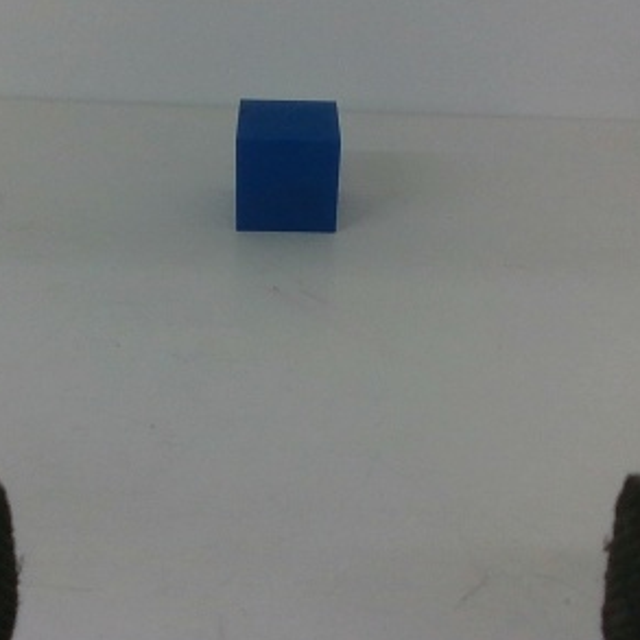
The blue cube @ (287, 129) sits forty-eight centimetres from the camera.
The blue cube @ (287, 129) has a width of five centimetres.
